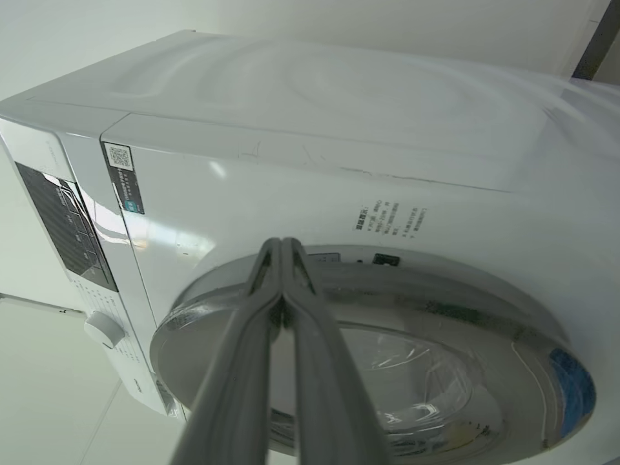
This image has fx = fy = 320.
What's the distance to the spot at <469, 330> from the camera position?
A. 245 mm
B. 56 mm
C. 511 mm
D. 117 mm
A
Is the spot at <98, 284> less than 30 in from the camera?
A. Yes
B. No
A
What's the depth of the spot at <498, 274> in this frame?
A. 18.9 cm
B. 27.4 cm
B
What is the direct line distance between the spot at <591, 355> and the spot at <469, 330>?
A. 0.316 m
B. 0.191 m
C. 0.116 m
B
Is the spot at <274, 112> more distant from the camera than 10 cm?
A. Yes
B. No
A
